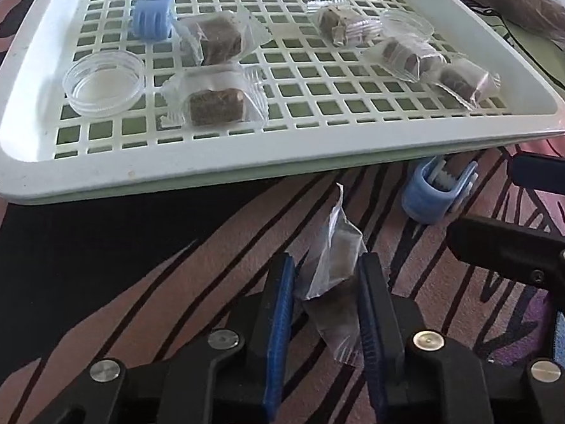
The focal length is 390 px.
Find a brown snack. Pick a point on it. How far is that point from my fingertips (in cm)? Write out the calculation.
Where the fingertips would meet: pixel (321, 266), depth ≈ 13.1 cm
Brown snack: pixel (211, 108), depth ≈ 15.8 cm
Ahead = object depth - fingertip depth = 15.8 - 13.1 = 2.7 cm
Right of the fingertips ≈ -4.6 cm
Down from the fingertips ≈ -5.8 cm
Straight-line distance = sqrt(ahead^2 + right^2 + down^2) = sqrt(2.7^2 + (-4.6)^2 + (-5.8)^2) = 7.9 cm
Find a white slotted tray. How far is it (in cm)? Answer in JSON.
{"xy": [338, 111], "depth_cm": 19.5}
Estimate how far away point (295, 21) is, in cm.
25.2
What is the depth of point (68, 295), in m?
0.113
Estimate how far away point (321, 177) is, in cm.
17.8
